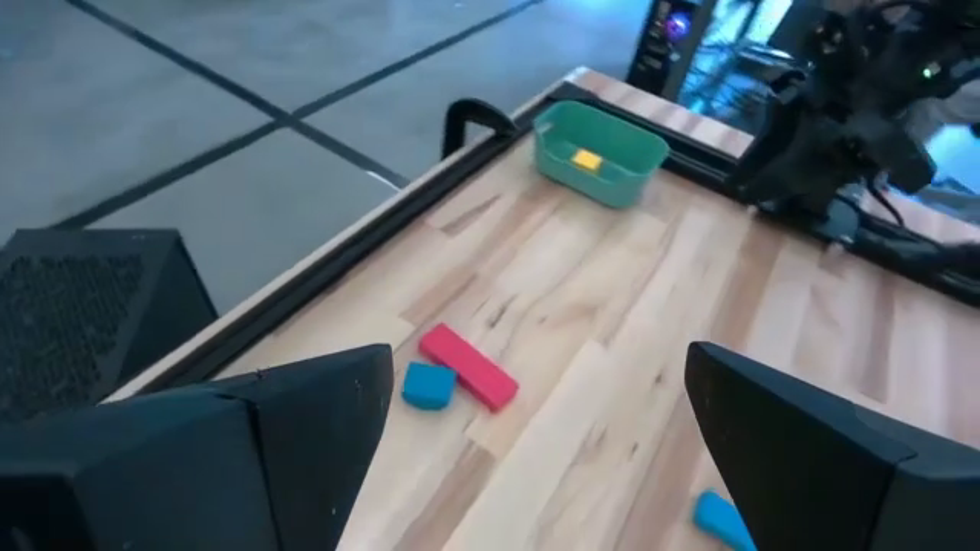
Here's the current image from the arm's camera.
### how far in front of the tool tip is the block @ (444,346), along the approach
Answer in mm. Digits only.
288

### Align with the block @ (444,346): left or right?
left

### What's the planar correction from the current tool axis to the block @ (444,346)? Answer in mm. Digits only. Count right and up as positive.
[-55, -145]

